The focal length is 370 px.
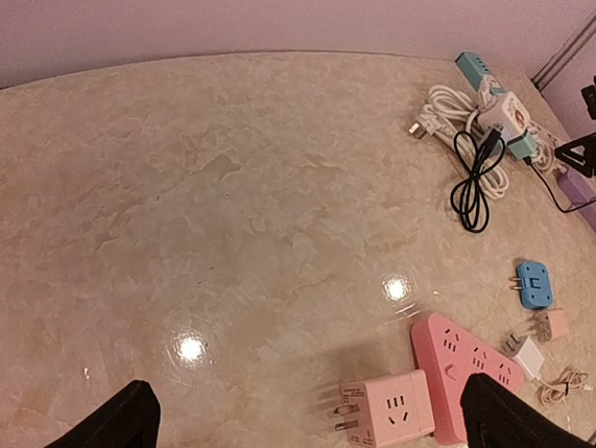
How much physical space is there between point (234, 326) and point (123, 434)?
9.97 inches

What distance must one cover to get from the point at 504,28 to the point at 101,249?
76.6 centimetres

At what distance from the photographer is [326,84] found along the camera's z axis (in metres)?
0.501

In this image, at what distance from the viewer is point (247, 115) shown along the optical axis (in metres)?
0.439

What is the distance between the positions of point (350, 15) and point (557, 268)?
0.500 m

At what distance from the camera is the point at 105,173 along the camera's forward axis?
1.165ft

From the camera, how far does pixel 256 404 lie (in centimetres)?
29.8

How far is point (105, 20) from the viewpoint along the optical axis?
0.366m

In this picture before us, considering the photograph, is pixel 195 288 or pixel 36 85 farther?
pixel 36 85

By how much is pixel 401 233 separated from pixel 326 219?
93 mm

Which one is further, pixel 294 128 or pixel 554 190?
pixel 554 190

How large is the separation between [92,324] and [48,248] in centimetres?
9.0

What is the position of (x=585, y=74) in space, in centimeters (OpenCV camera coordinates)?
(69.5, -36.0, 65.1)

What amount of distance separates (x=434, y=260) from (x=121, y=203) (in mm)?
353

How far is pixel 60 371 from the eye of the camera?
0.262 metres

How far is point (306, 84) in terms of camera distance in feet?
1.608

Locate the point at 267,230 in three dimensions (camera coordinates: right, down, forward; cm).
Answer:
(-3.1, 0.6, 37.7)

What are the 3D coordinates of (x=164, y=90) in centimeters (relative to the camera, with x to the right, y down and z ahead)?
(-16.9, -16.7, 42.4)

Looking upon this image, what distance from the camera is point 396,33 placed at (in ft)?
1.779

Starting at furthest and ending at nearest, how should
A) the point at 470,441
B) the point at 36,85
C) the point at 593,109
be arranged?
1. the point at 593,109
2. the point at 36,85
3. the point at 470,441

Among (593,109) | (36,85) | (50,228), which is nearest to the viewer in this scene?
(50,228)

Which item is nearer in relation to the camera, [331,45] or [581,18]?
[331,45]

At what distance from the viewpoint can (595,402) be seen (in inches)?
15.03
